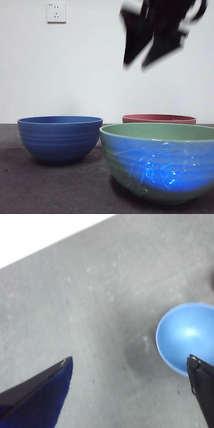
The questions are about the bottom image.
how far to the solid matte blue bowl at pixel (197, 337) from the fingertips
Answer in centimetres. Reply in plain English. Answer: The straight-line distance between the gripper tips and the solid matte blue bowl at pixel (197, 337) is 34.7 centimetres.
